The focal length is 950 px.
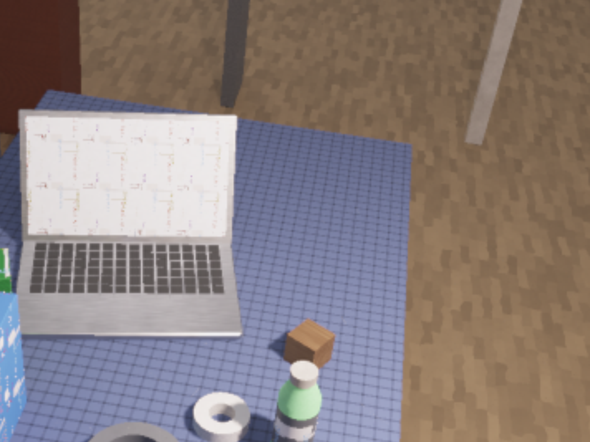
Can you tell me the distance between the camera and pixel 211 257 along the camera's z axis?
1355mm

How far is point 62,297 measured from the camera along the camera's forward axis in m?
1.247

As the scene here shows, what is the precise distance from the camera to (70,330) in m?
1.196

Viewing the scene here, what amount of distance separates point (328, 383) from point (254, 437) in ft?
0.452

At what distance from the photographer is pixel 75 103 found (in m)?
1.701

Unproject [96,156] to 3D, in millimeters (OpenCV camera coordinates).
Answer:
(-280, -91, 1332)

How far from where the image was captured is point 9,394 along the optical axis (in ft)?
3.357

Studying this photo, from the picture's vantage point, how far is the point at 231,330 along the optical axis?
123.3cm

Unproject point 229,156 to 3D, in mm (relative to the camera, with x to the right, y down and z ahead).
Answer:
(-95, -92, 1365)

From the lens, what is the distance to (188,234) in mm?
1376

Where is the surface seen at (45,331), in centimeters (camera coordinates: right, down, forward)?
(-31.9, 14.1, 118.7)

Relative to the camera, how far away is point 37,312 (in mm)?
1216

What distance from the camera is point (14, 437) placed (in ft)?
3.455
